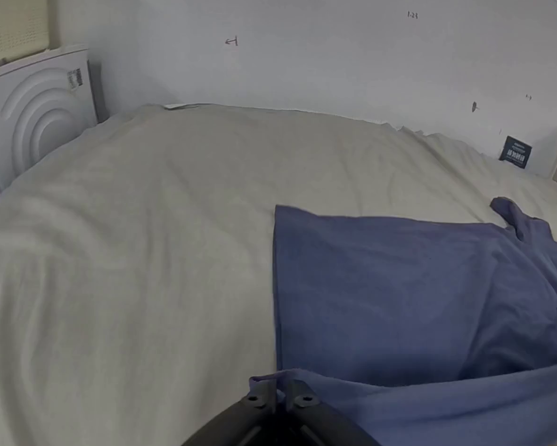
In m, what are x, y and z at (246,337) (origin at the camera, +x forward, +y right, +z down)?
(0.221, -0.029, 0.101)

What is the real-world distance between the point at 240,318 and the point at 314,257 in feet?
0.367

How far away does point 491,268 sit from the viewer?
30.2cm

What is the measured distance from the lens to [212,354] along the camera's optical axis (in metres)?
0.205

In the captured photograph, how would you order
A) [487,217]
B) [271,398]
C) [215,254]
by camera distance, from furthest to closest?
[487,217] → [215,254] → [271,398]

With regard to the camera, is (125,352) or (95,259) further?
(95,259)

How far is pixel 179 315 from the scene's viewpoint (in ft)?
0.766

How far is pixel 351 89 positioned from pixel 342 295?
0.919m

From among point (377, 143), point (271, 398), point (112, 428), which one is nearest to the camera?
point (271, 398)

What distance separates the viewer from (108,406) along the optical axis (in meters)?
0.155

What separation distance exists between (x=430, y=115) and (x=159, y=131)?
0.978m

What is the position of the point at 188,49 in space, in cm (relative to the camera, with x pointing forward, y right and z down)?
(91.0, -34.9, -70.8)

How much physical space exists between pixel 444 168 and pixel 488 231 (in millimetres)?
281

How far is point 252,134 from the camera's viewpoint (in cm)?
64.4

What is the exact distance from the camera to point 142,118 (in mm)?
791

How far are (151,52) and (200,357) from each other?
1196 millimetres

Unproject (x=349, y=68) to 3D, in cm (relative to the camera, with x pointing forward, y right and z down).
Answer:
(89.5, 26.2, -58.7)

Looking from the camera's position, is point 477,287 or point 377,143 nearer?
point 477,287

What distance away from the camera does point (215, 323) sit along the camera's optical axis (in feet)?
0.756

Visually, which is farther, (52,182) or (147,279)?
(52,182)

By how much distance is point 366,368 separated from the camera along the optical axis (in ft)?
0.661

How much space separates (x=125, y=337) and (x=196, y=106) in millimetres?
875

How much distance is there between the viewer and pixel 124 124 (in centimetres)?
75.3
